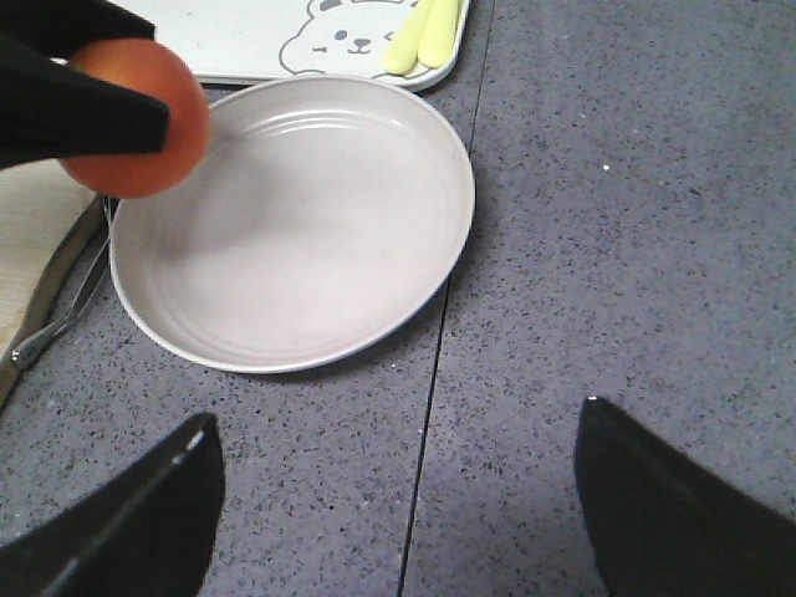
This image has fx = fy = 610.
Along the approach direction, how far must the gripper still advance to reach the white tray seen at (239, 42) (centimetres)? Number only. 37.4
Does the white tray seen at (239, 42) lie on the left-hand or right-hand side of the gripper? left
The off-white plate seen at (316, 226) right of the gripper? No.
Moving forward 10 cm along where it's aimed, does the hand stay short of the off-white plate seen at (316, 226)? Yes.
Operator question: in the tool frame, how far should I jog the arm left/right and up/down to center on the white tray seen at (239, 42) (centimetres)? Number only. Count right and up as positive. (-11.1, 7.9)
